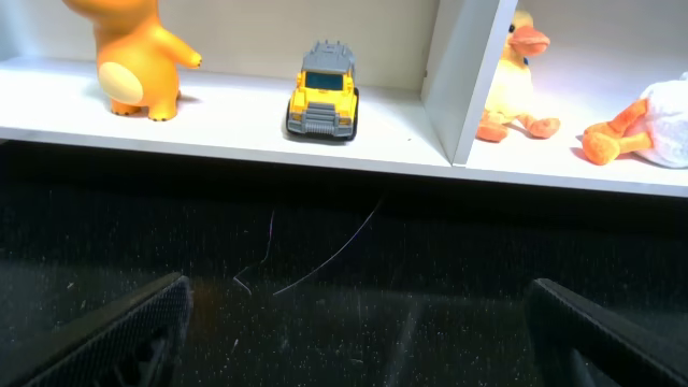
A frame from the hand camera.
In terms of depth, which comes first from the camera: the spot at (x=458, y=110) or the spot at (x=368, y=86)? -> The spot at (x=458, y=110)
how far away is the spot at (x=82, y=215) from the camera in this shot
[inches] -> 13.8 in
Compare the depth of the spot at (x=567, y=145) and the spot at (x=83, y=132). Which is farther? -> The spot at (x=567, y=145)
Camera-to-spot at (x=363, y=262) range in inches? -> 12.7 in
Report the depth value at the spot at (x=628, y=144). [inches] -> 12.4 in
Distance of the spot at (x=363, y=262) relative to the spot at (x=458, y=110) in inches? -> 6.3 in
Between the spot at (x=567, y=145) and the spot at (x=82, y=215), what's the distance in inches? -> 19.4 in
